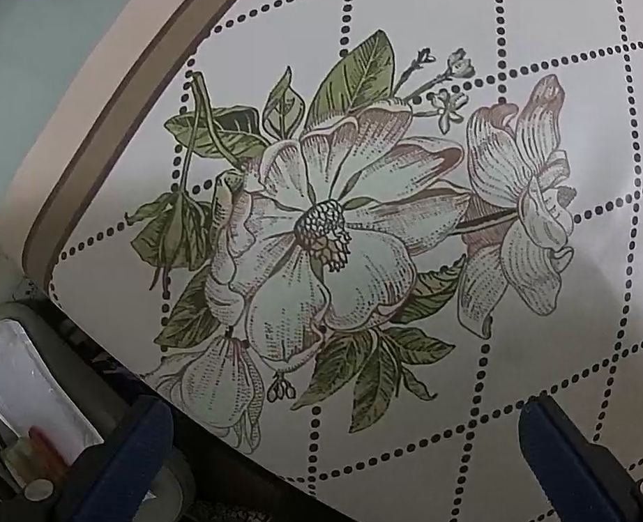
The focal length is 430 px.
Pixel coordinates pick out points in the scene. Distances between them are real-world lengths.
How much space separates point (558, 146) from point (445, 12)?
0.09 metres

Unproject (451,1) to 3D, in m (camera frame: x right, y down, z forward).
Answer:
(0.063, -0.130, 0.178)

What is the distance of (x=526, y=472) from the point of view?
0.19 m

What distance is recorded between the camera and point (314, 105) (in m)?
0.19

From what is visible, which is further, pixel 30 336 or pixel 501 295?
pixel 30 336

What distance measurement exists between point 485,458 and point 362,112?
0.18 m

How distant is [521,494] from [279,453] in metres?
0.13

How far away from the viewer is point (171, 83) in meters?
0.19

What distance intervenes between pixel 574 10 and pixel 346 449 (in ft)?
0.85

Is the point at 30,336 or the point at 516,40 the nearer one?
the point at 516,40

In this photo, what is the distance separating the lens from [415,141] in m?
0.18

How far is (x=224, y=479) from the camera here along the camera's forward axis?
734 millimetres

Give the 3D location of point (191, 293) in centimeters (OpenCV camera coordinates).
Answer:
(-6.2, 1.5, 19.7)

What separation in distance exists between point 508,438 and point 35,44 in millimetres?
351

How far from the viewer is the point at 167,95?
194 millimetres

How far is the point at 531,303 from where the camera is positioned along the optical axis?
183 millimetres

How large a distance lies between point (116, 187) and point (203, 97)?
0.06m

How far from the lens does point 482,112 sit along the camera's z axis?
0.18 metres

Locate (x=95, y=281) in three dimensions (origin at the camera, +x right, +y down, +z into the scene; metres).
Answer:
(-0.119, 0.010, 0.202)

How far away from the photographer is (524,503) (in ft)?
0.61

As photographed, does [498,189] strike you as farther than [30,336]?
No
